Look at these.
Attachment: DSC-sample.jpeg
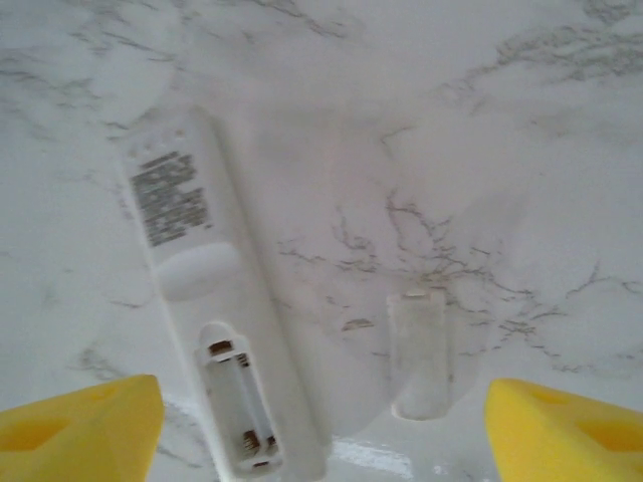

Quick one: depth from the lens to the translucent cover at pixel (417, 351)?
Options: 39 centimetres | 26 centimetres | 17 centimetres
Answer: 17 centimetres
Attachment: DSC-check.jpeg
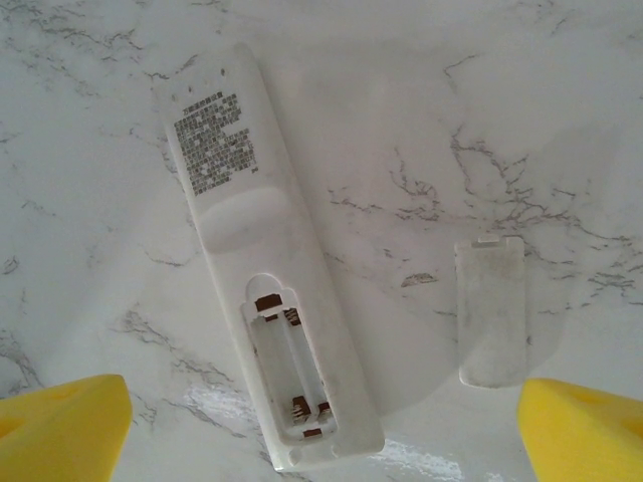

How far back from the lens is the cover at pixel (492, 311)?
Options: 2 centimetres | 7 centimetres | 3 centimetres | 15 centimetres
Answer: 15 centimetres
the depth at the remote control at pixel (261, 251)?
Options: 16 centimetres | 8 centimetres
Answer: 16 centimetres
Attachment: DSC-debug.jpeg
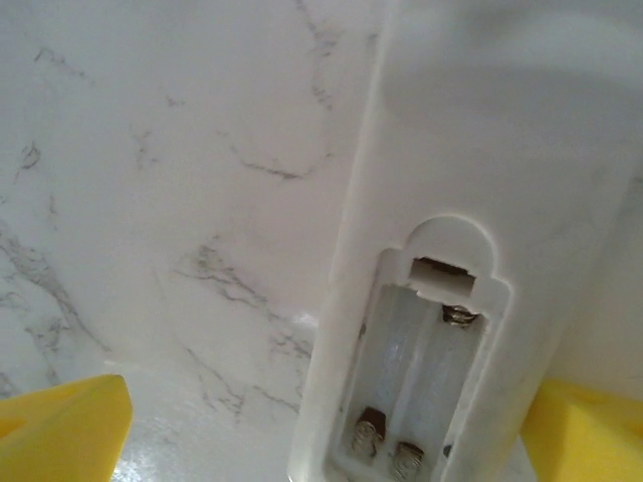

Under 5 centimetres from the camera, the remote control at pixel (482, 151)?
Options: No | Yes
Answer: No
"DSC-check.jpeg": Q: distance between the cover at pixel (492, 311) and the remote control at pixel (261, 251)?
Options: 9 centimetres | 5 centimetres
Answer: 9 centimetres
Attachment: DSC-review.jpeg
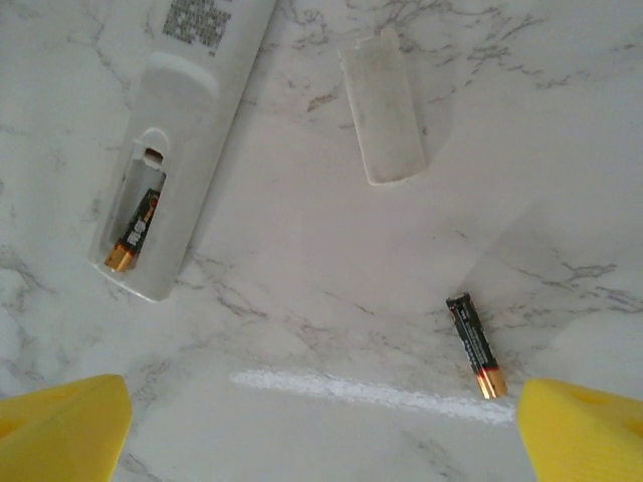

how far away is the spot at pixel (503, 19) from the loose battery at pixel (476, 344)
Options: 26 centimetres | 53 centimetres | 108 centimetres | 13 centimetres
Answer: 13 centimetres
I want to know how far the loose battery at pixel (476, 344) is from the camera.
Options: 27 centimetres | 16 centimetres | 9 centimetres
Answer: 16 centimetres
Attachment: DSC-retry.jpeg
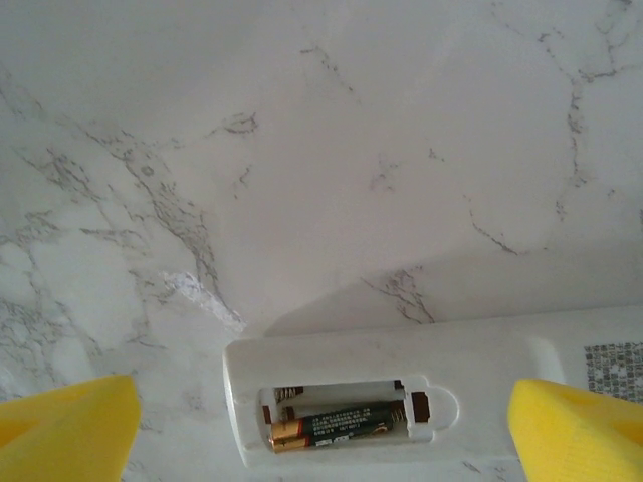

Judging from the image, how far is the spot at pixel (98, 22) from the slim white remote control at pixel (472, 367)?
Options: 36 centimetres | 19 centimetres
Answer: 19 centimetres
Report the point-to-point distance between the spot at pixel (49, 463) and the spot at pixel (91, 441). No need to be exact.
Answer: 1 centimetre
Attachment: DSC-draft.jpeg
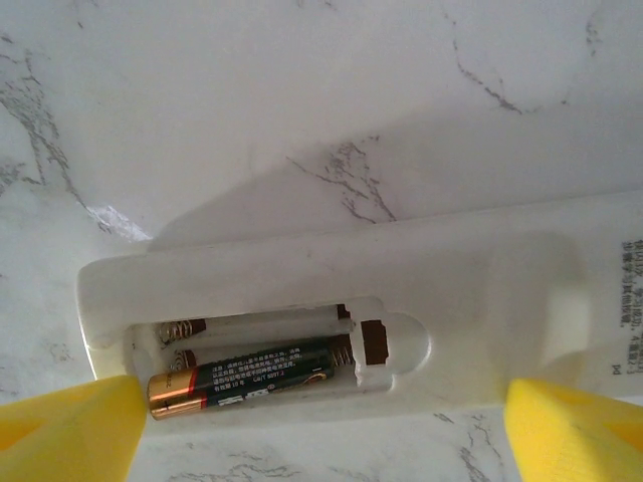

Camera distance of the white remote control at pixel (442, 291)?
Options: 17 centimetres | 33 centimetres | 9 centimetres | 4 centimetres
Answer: 9 centimetres
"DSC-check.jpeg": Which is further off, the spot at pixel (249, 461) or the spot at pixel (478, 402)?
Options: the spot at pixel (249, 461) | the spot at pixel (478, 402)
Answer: the spot at pixel (249, 461)
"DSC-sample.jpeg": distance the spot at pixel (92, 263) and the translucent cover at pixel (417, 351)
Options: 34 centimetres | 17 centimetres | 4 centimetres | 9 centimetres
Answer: 17 centimetres
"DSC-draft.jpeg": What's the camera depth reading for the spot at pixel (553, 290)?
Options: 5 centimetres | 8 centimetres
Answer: 8 centimetres
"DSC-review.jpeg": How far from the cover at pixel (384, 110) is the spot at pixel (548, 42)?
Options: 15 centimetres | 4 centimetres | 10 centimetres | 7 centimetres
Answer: 7 centimetres
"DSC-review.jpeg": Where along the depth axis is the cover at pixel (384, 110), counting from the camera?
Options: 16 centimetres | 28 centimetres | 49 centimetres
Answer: 16 centimetres
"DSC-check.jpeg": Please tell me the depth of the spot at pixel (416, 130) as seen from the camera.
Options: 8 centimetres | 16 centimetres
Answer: 16 centimetres
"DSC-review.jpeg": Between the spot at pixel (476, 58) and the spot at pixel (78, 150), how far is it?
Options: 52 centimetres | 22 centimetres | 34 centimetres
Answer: 22 centimetres
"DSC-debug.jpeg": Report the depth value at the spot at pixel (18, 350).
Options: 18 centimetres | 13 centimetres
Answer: 18 centimetres
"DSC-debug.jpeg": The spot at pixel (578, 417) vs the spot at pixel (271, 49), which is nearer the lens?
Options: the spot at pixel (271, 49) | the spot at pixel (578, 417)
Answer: the spot at pixel (578, 417)
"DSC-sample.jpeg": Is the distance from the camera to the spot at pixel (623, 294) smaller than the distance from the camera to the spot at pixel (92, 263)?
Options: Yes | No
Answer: Yes
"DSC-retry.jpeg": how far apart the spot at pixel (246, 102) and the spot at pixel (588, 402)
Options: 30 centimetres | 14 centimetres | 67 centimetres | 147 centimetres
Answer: 14 centimetres
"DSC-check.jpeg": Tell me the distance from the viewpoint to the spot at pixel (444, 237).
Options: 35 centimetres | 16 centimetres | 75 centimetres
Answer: 16 centimetres
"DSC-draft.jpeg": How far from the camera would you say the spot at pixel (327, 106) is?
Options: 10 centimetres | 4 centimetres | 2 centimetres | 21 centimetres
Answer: 10 centimetres
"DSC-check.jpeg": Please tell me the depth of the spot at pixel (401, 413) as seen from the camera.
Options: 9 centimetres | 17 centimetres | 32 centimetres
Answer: 17 centimetres
